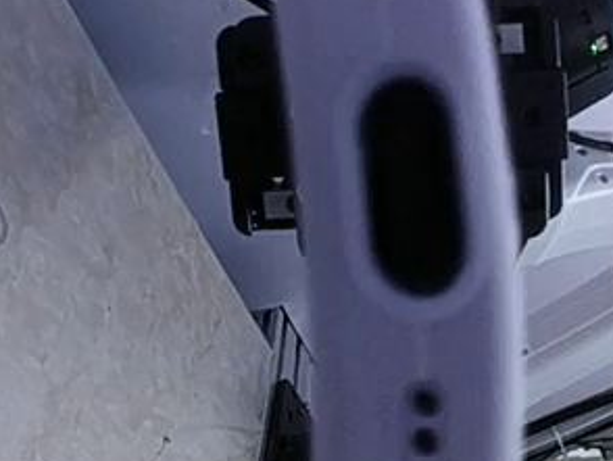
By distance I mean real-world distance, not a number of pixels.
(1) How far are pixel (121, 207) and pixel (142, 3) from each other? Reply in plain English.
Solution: Straight line: 22.7 cm.
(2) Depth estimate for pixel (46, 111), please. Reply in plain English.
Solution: 45.5 cm or so.
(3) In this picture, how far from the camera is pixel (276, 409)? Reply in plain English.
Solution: Its depth is about 61.5 cm.
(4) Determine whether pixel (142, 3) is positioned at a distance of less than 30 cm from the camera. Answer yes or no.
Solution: no
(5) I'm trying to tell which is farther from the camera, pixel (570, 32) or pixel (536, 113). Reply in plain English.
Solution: The more distant is pixel (570, 32).
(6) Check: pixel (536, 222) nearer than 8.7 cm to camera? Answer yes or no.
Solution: no
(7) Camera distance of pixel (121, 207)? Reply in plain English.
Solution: 50.8 cm or so.
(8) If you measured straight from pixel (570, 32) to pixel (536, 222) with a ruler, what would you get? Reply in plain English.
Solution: Looks like 9.5 cm.
